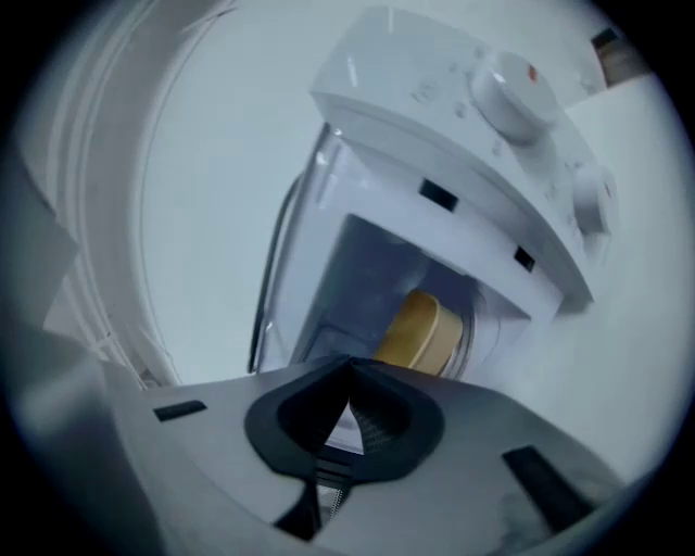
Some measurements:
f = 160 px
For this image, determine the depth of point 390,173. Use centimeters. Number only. 9.0
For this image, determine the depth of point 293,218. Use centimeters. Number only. 10.2
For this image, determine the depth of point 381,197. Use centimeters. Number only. 9.6
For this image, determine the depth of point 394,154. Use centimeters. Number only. 9.9
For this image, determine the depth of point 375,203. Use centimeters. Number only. 9.9
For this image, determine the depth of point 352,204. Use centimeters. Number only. 10.0
